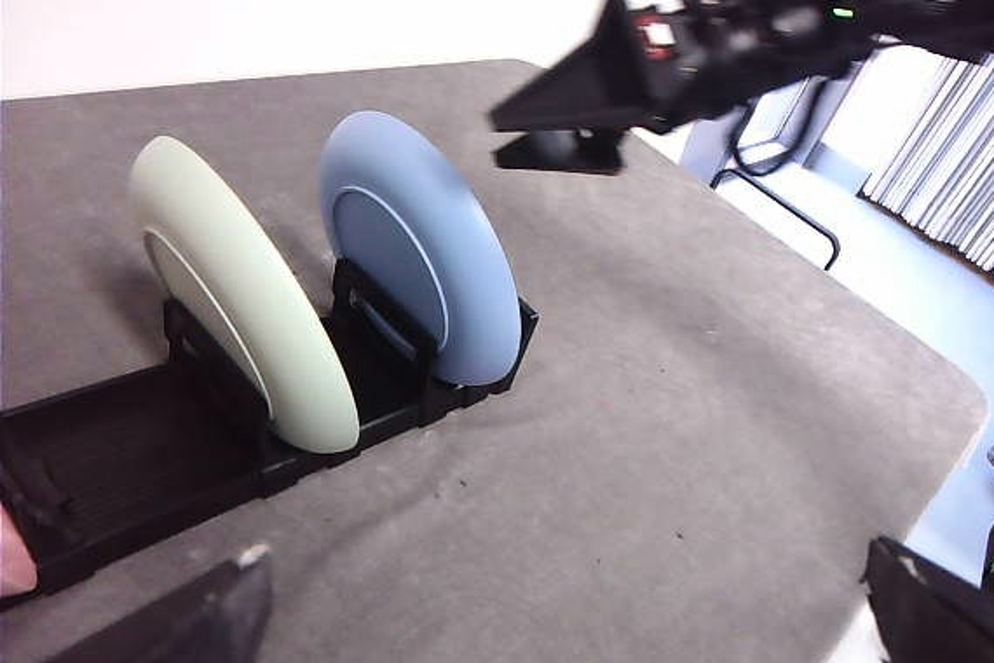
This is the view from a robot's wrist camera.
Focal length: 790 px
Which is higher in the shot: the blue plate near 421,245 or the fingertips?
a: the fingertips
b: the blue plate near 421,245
b
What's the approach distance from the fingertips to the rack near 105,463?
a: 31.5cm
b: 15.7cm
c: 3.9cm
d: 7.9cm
a
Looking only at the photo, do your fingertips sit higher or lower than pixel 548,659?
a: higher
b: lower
a
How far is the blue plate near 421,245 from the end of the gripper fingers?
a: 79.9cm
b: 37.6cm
b
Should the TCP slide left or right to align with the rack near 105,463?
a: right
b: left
b
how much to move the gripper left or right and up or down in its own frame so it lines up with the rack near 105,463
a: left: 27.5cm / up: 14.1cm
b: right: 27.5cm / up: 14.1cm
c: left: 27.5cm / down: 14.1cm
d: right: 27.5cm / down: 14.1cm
c
